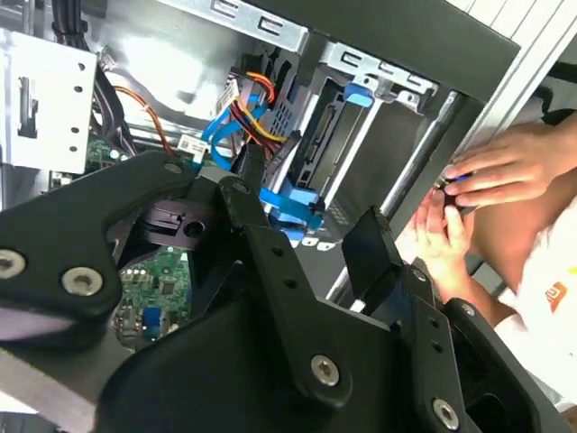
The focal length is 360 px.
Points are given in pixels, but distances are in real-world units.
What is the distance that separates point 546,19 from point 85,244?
21.28 inches

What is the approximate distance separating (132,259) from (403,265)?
0.083m

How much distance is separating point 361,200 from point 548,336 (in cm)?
50.6

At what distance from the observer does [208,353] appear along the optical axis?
64 mm

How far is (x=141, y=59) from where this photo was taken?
11.86 inches

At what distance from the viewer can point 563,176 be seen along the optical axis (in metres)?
0.630

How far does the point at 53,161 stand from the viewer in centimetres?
17.3

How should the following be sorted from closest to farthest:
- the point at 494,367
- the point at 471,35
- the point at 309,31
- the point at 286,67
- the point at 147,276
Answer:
the point at 494,367 < the point at 309,31 < the point at 471,35 < the point at 286,67 < the point at 147,276

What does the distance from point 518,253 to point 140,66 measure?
2.304 ft

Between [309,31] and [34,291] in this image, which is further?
[309,31]

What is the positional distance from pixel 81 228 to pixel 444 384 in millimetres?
79

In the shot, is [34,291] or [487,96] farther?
[487,96]

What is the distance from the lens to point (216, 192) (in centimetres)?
10.9

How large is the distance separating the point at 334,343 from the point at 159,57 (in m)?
0.309

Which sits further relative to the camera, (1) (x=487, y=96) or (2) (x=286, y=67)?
(2) (x=286, y=67)

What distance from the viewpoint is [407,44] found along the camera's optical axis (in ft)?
0.608

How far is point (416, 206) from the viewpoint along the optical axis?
26.1cm

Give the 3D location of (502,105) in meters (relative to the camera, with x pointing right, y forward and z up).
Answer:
(0.289, 0.474, 0.147)

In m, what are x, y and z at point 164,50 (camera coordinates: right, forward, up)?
(-0.104, 0.304, 0.140)

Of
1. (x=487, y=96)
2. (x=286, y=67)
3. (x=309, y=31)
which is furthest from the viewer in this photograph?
(x=286, y=67)

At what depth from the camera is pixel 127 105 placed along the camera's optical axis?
31.5 centimetres

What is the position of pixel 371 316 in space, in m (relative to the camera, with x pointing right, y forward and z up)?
(0.027, 0.114, -0.032)

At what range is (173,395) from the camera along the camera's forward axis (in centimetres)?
5.5
